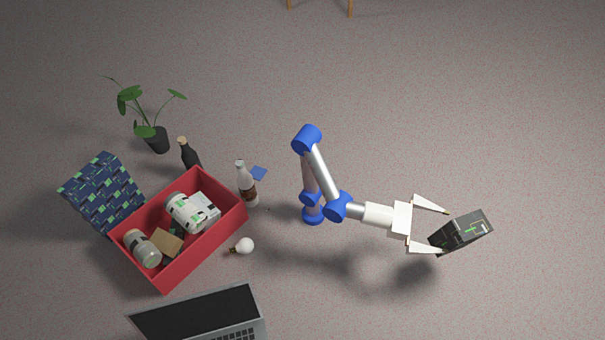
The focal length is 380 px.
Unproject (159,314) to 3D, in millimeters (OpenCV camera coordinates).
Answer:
(-385, 391, 1024)

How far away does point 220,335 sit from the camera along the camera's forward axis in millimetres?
1137

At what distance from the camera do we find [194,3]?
2.428m

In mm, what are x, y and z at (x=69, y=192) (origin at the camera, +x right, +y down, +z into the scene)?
(-715, 70, 1167)

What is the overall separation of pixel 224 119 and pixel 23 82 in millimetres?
1182

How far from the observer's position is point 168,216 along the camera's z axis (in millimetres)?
1426

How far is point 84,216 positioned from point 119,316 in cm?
34.3

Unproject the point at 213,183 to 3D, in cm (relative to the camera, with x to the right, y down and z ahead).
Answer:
(-32.7, 4.9, 139.9)

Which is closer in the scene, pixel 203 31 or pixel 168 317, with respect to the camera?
pixel 168 317

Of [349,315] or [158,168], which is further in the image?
[158,168]

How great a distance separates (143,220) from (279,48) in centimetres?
119.0

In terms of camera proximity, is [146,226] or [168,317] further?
[146,226]

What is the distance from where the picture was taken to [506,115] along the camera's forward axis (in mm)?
1645

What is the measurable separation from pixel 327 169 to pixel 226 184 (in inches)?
23.42

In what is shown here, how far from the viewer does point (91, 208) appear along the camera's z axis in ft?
4.066

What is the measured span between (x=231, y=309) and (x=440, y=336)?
614mm

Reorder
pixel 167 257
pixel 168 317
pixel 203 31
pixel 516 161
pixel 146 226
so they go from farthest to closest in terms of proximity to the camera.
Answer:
pixel 203 31
pixel 516 161
pixel 146 226
pixel 167 257
pixel 168 317

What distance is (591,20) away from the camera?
2040 millimetres

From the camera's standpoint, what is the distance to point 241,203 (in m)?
1.306

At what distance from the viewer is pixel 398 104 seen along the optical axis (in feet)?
5.676

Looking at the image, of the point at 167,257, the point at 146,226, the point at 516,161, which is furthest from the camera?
the point at 516,161

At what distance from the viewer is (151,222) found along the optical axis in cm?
138.5

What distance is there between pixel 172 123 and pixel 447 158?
47.70 inches
